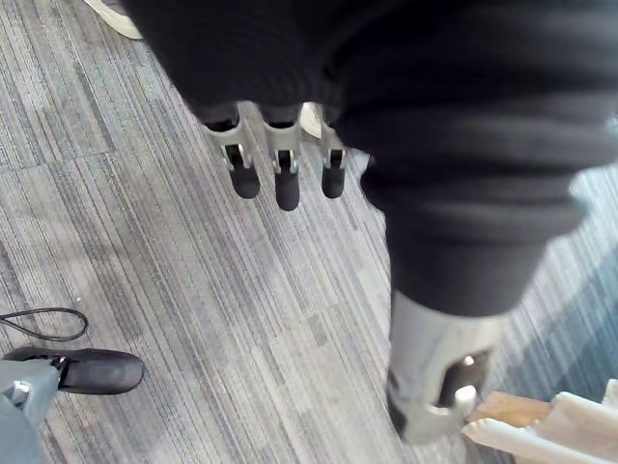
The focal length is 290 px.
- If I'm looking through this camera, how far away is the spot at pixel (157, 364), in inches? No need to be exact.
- Estimated at 20 in.
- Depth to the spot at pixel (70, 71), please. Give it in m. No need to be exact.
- The depth is 0.51 m.
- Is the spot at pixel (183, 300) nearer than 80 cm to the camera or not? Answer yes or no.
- yes
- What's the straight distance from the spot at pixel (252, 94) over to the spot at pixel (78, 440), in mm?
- It comes to 621 mm.
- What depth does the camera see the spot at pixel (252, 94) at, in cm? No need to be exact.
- 8 cm or so.
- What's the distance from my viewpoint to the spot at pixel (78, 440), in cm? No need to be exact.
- It's roughly 45 cm from the lens.
